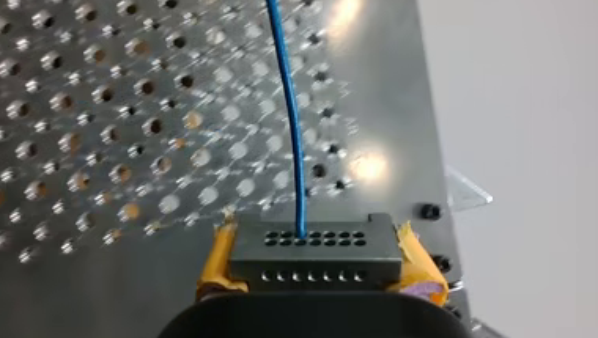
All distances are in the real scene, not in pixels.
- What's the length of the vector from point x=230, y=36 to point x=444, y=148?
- 14.2 cm
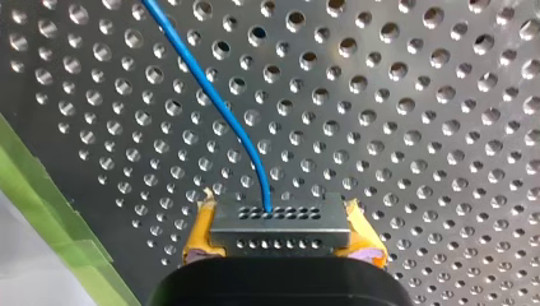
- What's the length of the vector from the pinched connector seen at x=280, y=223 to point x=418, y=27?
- 12.5 cm
